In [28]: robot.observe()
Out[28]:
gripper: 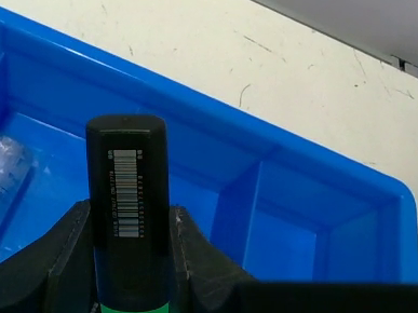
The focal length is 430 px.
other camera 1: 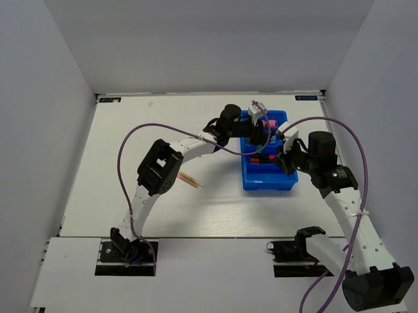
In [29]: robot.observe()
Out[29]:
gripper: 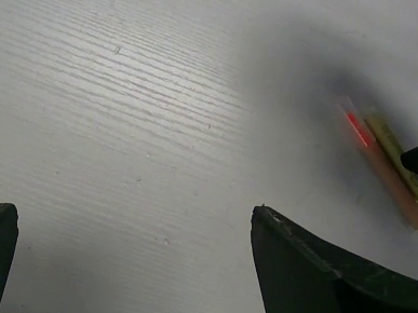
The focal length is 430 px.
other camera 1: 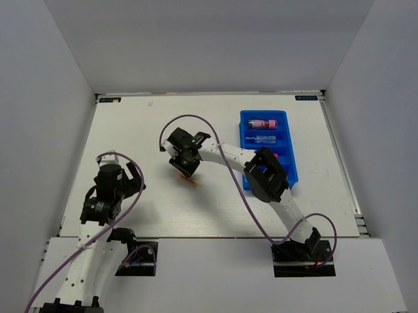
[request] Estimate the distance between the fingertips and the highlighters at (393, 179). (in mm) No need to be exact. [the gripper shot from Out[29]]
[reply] 232 millimetres.
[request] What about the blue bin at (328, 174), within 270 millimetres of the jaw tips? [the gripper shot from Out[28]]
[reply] Yes.
